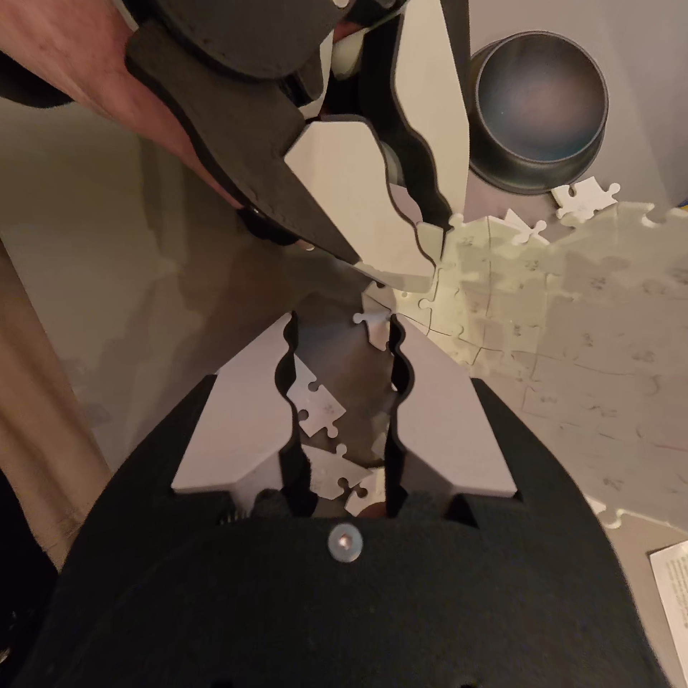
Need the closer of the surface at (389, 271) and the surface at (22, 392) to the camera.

That's the surface at (389, 271).

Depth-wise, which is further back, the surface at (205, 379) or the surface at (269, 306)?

The surface at (269, 306) sits farther back.

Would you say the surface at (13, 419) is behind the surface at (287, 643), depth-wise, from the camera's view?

yep

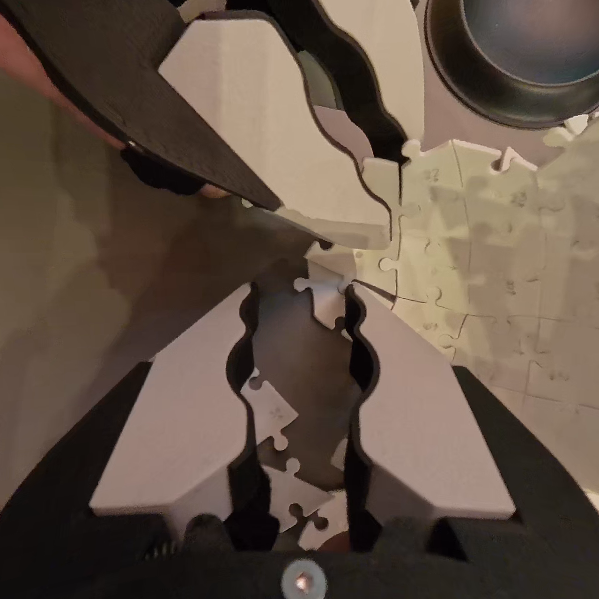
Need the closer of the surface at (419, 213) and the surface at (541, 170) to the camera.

That's the surface at (541, 170).

